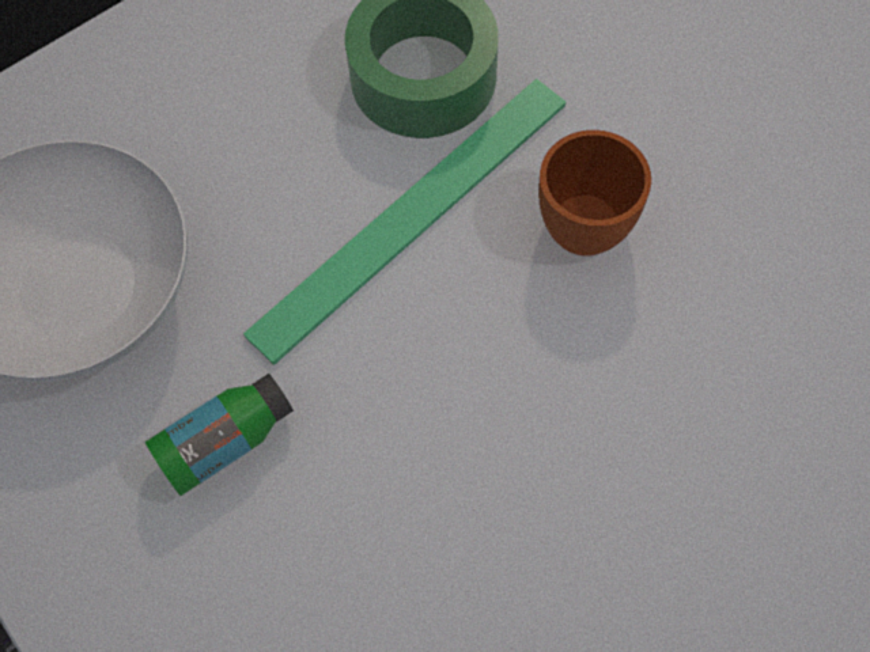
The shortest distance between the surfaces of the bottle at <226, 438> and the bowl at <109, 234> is 5 cm.
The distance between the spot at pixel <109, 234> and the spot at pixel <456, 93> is 27 cm.
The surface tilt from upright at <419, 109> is 0°.
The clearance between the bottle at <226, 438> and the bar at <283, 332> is 2 cm.
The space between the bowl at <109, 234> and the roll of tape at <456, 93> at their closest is 16 cm.
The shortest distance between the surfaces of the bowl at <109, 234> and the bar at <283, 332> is 5 cm.
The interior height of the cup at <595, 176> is 6 cm.
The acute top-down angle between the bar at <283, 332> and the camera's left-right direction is 45°.
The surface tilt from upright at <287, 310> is 90°.
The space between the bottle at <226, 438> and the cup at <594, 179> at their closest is 21 cm.
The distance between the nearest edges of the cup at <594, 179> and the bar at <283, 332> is 5 cm.
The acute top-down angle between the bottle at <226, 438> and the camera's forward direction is 57°.
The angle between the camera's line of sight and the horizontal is 66°.
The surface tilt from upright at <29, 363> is 50°.
